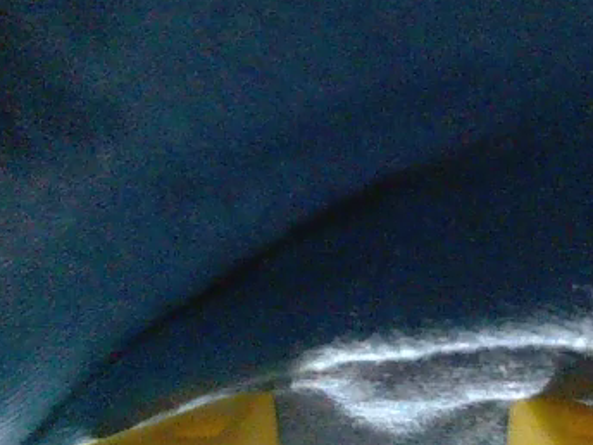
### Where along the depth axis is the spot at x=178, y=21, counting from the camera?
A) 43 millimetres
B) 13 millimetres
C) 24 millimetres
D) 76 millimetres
D

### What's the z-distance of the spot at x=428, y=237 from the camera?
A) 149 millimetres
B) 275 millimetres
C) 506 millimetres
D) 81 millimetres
D

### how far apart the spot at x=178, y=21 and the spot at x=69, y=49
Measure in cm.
1.4 centimetres

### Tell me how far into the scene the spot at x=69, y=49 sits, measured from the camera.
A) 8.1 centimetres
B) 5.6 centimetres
A

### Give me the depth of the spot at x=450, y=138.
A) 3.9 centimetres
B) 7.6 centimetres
B

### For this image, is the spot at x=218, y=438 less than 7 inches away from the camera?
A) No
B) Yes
B

